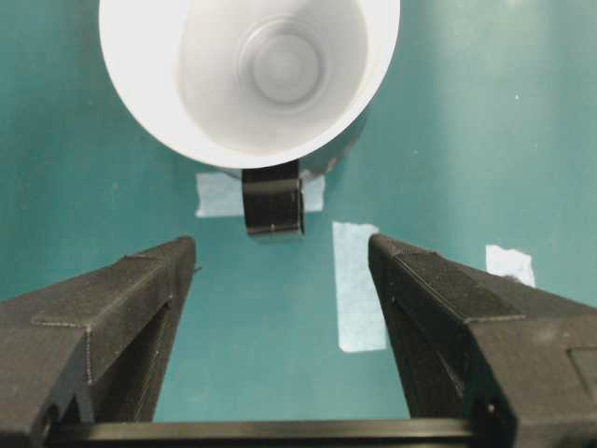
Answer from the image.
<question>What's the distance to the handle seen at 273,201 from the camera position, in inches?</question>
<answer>7.0 inches</answer>
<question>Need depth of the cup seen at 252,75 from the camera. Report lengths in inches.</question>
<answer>8.9 inches</answer>
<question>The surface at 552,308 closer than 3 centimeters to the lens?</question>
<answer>no</answer>
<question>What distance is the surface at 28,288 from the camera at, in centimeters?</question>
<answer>23.8 centimeters</answer>
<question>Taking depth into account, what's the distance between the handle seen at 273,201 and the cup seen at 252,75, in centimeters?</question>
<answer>7.1 centimeters</answer>
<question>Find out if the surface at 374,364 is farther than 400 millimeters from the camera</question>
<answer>no</answer>
